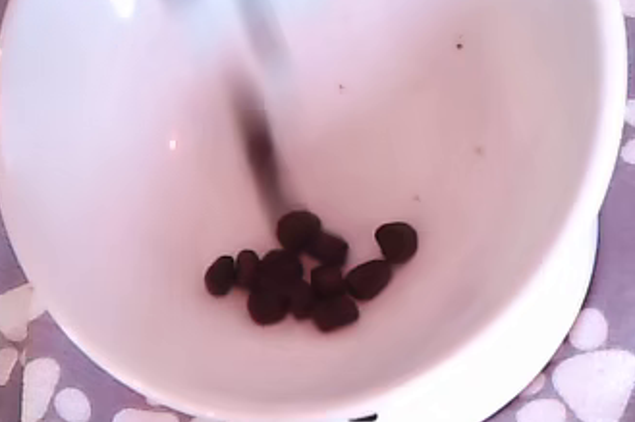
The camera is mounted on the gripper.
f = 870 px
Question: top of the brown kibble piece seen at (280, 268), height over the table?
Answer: The top of the brown kibble piece seen at (280, 268) is 4.0 centimeters above the table.

